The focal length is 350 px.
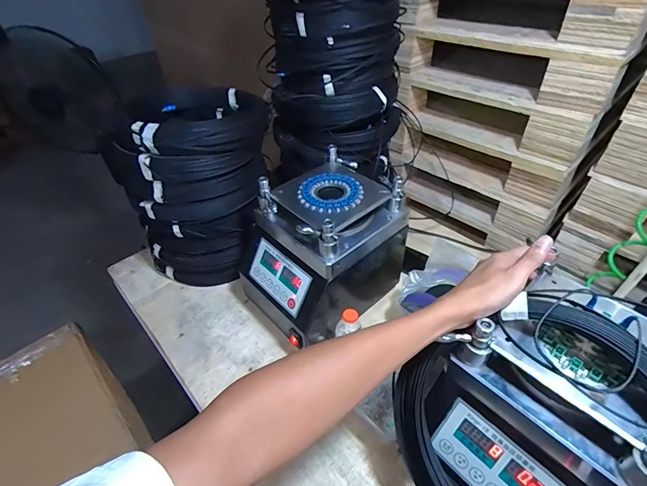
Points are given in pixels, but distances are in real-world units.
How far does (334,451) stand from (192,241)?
508 millimetres

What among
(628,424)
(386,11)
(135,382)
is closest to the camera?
(628,424)

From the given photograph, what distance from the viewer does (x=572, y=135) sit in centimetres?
77.6

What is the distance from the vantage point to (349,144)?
0.905 meters

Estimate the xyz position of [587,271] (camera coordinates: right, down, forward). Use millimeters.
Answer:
(655, 70, 882)

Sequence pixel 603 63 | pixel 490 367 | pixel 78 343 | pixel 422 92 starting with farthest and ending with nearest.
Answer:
pixel 422 92, pixel 78 343, pixel 603 63, pixel 490 367

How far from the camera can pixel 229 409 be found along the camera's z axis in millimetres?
283

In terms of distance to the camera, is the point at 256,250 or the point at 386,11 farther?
the point at 386,11

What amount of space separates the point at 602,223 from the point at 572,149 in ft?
0.600

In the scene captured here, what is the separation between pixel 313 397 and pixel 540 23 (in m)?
1.606

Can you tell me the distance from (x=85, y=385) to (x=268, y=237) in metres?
0.589

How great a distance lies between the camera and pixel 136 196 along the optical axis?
0.752m

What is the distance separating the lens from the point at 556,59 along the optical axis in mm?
730

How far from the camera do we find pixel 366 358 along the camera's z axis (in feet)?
1.108

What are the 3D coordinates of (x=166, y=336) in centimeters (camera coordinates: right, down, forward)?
(-34.0, 20.1, 76.5)

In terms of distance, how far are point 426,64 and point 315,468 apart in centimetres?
103.3

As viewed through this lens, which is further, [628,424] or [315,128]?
[315,128]

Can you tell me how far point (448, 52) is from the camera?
3.553 feet

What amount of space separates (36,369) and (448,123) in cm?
125.8

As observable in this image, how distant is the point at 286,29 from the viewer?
0.790m

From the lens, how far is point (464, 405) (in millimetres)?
456

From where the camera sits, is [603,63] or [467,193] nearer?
[603,63]

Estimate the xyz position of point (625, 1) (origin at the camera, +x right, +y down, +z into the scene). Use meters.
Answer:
(0.526, -0.421, 0.620)
